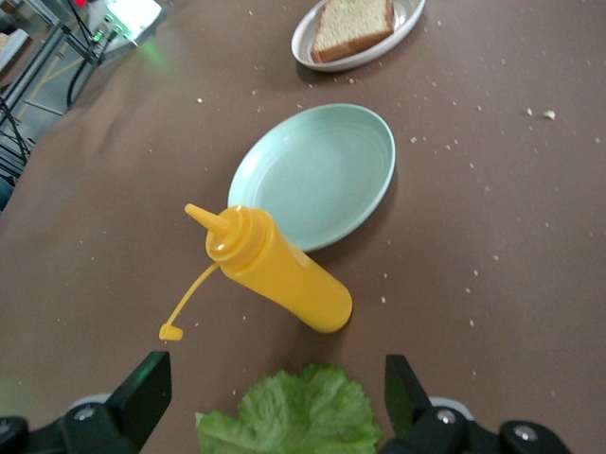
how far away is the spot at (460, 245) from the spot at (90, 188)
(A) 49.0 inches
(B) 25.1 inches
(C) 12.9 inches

B

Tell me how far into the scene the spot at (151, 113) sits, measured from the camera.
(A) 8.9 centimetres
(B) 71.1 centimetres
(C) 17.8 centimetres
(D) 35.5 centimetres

B

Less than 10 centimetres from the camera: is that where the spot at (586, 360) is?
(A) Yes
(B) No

B

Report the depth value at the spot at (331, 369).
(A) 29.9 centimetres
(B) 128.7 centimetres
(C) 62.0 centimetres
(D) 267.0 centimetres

A

